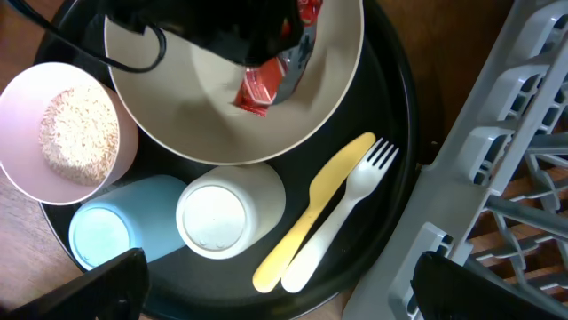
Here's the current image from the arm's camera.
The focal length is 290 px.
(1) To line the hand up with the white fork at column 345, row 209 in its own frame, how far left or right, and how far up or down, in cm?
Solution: 5.6 cm right, 7.4 cm down.
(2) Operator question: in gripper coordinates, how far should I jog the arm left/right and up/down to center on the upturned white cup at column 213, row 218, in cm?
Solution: 4.6 cm left, 4.4 cm down.
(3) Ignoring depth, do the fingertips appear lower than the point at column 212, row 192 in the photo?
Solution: Yes.
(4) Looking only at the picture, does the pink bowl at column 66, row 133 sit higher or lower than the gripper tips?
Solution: Higher.
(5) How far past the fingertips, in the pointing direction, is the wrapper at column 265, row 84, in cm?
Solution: 13.7 cm forward.
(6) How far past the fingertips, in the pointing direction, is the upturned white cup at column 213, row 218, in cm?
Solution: 8.5 cm forward.
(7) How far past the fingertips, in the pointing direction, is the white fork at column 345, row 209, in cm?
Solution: 14.1 cm forward.
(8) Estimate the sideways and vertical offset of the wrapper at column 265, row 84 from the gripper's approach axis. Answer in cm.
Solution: 1.2 cm left, 3.4 cm up.
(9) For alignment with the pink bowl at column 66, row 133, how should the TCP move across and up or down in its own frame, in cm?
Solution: 20.9 cm left, 2.1 cm down.
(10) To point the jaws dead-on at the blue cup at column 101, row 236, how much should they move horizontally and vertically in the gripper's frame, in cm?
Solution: 12.8 cm left, 6.2 cm down.
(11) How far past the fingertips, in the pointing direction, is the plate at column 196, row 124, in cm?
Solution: 18.2 cm forward.
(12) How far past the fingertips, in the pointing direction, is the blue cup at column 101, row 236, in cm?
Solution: 8.9 cm forward.
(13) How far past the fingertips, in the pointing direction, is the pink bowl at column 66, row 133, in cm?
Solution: 18.7 cm forward.
